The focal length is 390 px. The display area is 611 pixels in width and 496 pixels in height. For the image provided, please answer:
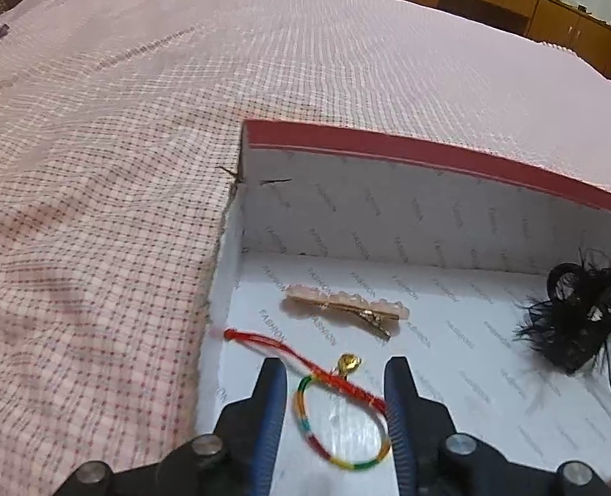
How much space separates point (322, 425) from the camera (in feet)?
0.533

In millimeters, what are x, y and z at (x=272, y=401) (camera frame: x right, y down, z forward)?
(-9, 39, 95)

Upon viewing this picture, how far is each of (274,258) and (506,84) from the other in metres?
0.558

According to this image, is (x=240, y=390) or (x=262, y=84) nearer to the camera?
(x=240, y=390)

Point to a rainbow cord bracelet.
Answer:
[338, 430]

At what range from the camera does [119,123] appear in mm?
321

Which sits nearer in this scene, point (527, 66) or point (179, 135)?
point (179, 135)

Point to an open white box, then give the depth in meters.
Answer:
(402, 201), 0.216 meters

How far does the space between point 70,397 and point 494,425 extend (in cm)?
20.9

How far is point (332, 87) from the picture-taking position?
0.420 metres

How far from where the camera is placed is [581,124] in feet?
1.664

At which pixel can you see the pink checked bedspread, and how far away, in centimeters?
(20,252), 20.0 centimeters

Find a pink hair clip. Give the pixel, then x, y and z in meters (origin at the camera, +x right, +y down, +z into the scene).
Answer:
(345, 306), at (0.021, 0.031, 0.206)

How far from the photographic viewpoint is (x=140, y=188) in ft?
0.851

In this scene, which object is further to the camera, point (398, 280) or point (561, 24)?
point (561, 24)

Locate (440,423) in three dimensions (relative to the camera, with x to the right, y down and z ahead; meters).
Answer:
(0.030, 0.039, 0.078)

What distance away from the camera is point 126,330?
18.0 centimetres

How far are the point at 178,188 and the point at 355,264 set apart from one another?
0.444 ft

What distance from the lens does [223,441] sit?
0.078 metres

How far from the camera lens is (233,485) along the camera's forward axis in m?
0.067

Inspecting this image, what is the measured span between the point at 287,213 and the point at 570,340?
0.607 ft
